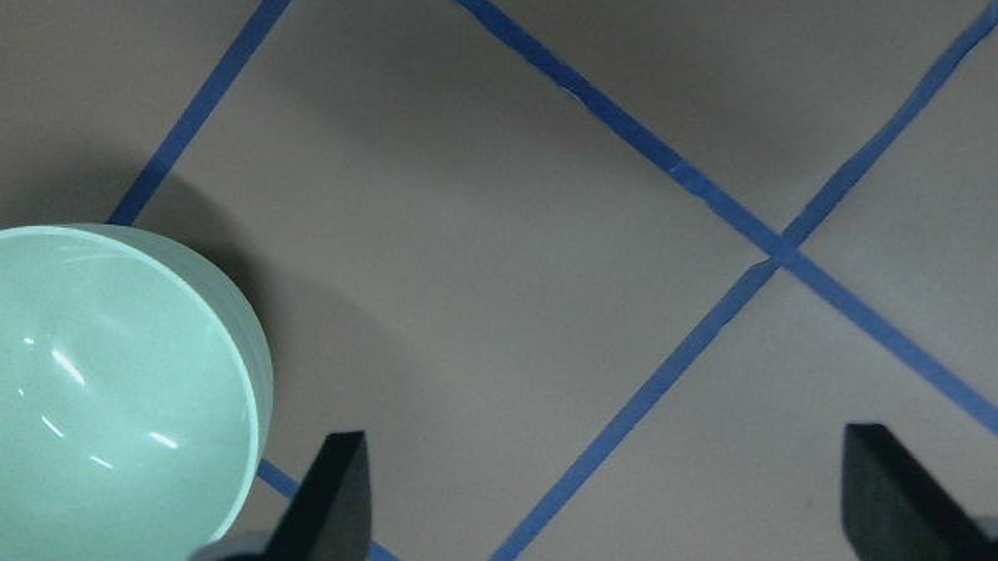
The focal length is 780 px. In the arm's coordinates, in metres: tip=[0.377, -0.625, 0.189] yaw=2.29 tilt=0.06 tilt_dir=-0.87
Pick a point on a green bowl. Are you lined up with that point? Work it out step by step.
Green bowl: pixel (136, 364)
Spot straight below the gripper: (598, 252)
Offset right in the picture ≈ -0.209 m
Offset up in the picture ≈ -0.049 m
Picture right, in the arm's axes = (cos(yaw), sin(yaw)) = (cos(2.29), sin(2.29)) = (-0.659, 0.752)
Picture up, in the arm's axes = (-sin(yaw), cos(yaw)) = (-0.752, -0.659)
Move = offset right * picture right + offset up * picture up = -0.209 * (-0.659, 0.752) + (-0.049) * (-0.752, -0.659) = (0.175, -0.125) m
New position = tip + move = (0.377, -0.625) + (0.175, -0.125) = (0.552, -0.750) m
Length of the move = sqrt(0.175^2 + (-0.125)^2) = 0.215 m
Lined up (within 0.02 m)? 0.215 >= 0.02, so no
